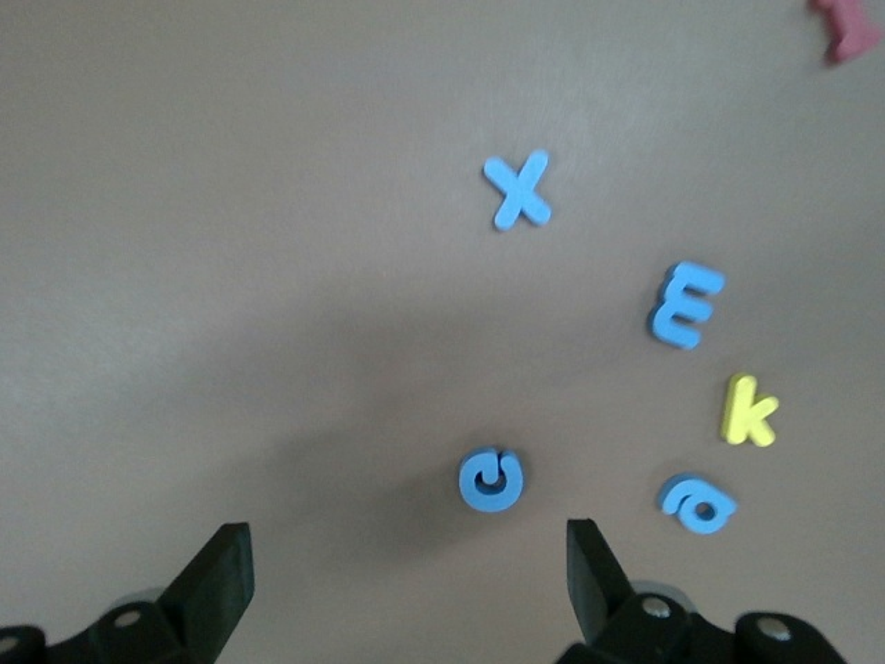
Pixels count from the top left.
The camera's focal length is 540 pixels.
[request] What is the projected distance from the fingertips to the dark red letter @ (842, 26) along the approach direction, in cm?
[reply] Something like 8.0 cm.
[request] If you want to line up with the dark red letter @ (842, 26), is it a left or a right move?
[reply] Right, I think.
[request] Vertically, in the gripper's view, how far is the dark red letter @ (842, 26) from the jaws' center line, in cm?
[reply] You need 18.1 cm up.
